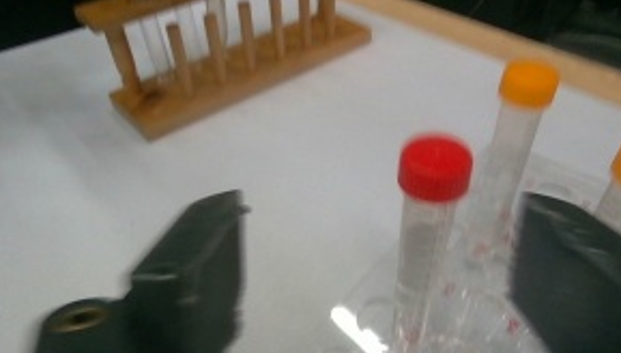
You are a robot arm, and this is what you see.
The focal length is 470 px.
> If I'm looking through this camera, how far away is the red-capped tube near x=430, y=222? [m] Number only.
0.139
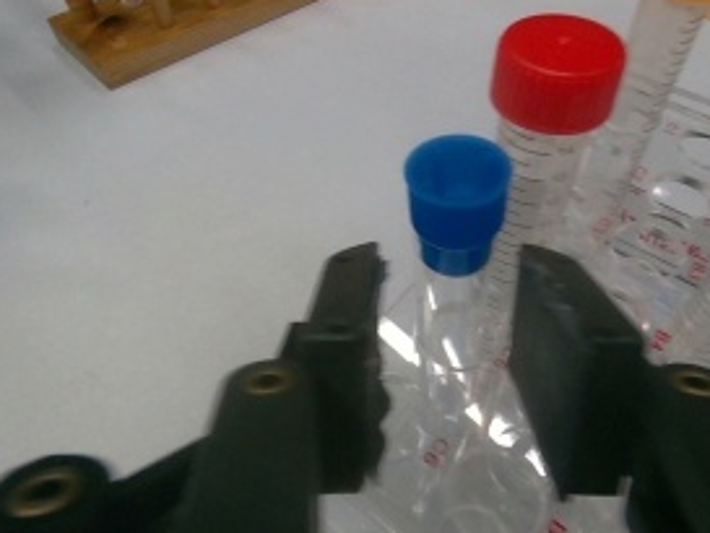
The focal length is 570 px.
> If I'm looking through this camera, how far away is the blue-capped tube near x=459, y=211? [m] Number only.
0.068
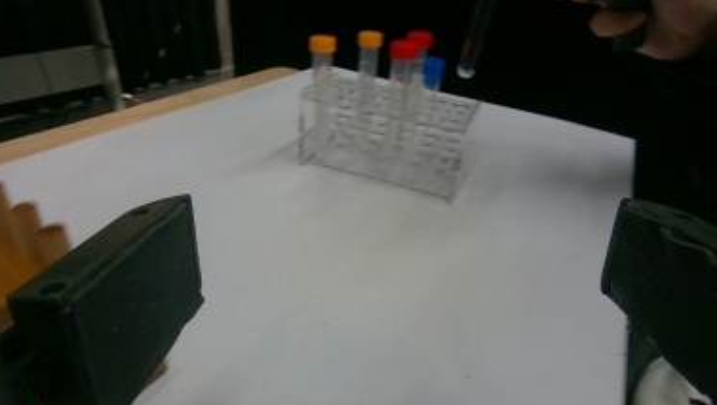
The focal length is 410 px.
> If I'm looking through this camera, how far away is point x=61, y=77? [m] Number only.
1.543
